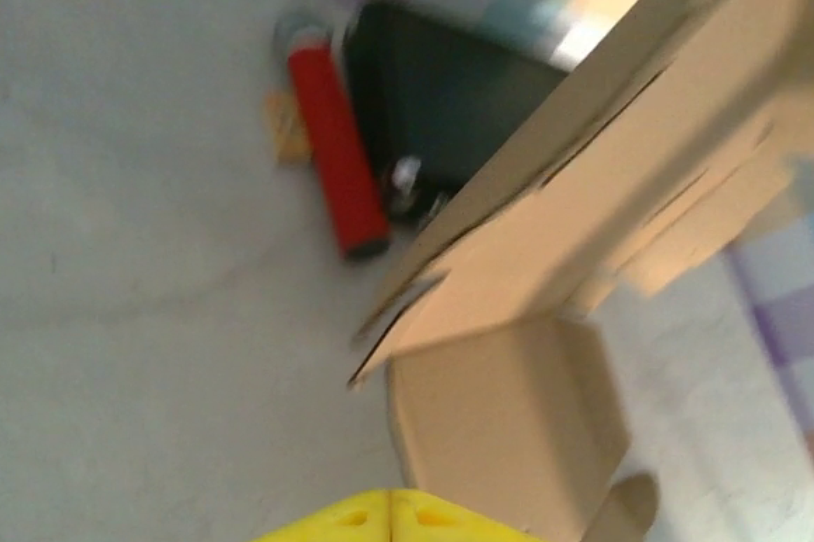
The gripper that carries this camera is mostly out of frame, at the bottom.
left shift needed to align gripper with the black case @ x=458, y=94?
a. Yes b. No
b
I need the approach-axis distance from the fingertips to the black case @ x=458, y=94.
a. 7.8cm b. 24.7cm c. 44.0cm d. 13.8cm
c
